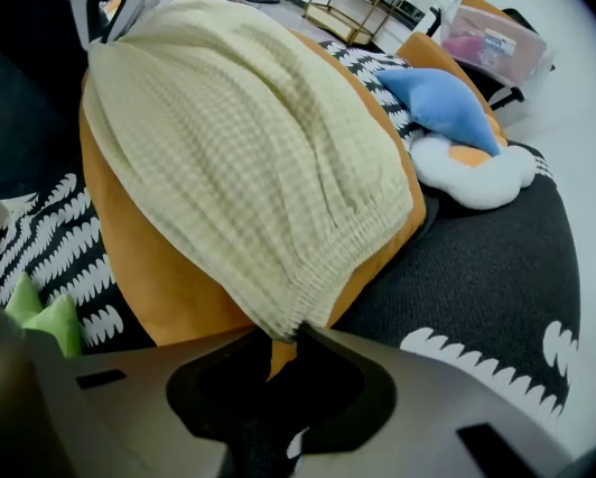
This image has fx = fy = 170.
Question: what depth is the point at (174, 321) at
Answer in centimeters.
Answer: around 9.3 centimeters

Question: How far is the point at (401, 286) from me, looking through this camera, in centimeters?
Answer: around 20.7 centimeters

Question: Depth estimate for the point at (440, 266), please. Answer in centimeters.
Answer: around 19.5 centimeters

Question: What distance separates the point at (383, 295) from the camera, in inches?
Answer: around 8.3 inches

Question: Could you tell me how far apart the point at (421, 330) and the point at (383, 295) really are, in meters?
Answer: around 0.073 meters

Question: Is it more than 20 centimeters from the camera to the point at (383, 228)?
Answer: no

